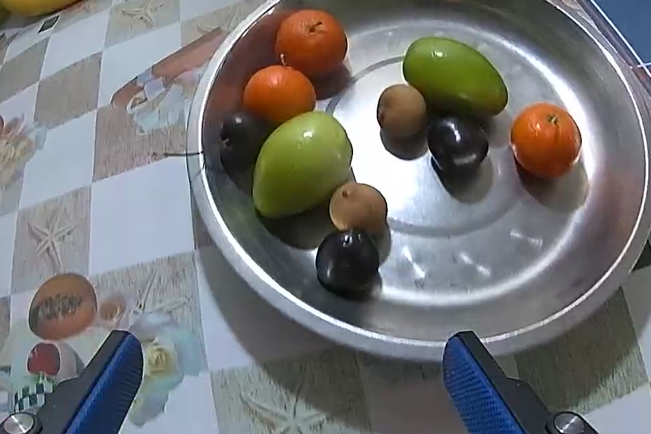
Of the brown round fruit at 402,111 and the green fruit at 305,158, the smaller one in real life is the brown round fruit.
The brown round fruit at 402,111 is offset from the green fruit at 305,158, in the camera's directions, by 4.7 cm to the right, 2.6 cm up and 1.2 cm forward.
